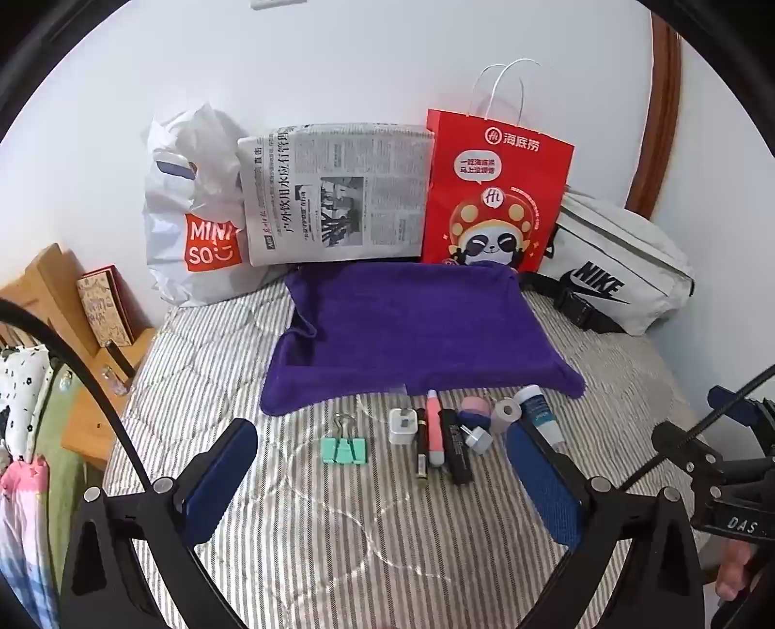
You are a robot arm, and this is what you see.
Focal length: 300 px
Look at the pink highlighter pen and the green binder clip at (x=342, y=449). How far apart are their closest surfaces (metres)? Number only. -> 0.06
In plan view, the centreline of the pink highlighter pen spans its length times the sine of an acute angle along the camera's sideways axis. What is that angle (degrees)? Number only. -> 3
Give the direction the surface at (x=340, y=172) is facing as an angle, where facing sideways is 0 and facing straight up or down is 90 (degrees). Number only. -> 7
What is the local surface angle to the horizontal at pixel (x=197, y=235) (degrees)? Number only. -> 62
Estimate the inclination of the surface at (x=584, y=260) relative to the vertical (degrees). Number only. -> 12
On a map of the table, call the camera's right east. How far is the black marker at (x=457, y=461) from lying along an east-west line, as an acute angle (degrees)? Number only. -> 81
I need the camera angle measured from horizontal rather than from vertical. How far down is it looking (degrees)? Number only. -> 41
